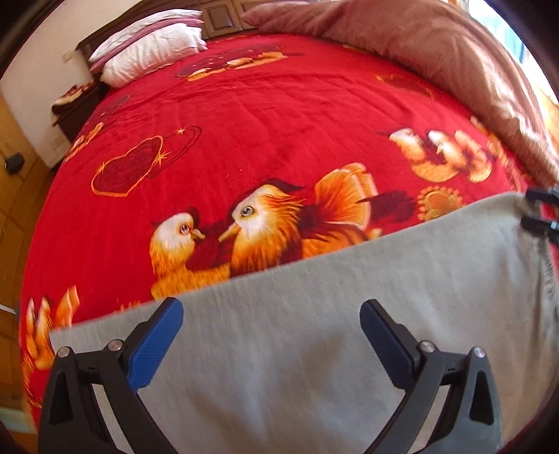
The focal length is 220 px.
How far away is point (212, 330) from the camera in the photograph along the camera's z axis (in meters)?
0.123

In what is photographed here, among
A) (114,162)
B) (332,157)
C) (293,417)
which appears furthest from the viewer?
(114,162)

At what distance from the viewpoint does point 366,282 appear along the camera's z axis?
0.128 meters

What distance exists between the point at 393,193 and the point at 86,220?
0.357m

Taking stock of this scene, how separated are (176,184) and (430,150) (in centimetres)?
30.0

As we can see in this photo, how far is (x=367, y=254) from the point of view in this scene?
0.451ft

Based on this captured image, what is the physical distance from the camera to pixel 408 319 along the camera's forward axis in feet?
0.364

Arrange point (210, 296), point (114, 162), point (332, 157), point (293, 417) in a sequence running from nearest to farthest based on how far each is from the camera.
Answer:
point (293, 417), point (210, 296), point (332, 157), point (114, 162)

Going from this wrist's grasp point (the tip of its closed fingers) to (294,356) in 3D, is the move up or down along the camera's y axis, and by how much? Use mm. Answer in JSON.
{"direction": "down", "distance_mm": 35}

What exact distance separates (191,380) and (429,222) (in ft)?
0.705

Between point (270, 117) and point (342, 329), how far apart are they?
0.256 metres

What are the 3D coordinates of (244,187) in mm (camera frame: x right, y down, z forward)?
(-23, -47, 188)

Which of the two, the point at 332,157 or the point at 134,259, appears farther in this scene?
the point at 332,157

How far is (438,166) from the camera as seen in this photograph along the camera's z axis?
0.584 feet

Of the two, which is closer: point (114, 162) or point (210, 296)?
point (210, 296)

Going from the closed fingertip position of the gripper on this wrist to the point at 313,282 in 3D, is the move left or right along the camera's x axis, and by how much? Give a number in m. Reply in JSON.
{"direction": "right", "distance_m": 0.028}

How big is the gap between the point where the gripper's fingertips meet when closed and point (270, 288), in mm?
5

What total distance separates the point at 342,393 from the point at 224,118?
333 millimetres

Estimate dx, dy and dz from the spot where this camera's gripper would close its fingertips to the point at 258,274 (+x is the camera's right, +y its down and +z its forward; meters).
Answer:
(-0.007, -0.011, 0.010)

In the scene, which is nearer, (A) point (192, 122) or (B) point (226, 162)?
(B) point (226, 162)

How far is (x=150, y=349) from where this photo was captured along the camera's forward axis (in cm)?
7.1

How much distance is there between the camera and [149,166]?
24.0 cm

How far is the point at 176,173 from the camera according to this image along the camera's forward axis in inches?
8.58

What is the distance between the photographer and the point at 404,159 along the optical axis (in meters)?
0.185

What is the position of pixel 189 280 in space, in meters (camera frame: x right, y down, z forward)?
(-0.059, 0.031, 0.149)

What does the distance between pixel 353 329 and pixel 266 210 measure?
10.9 cm

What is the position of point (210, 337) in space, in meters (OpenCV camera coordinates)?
(-0.037, 0.062, 0.121)
